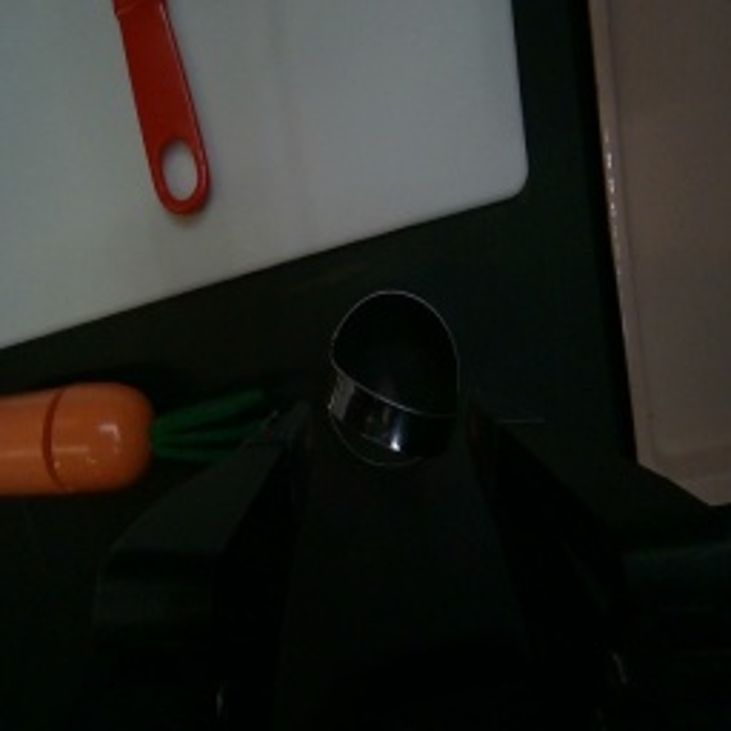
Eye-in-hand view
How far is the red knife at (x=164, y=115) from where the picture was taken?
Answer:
0.190 meters
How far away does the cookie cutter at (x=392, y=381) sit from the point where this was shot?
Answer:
0.209 meters
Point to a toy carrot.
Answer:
(x=69, y=435)
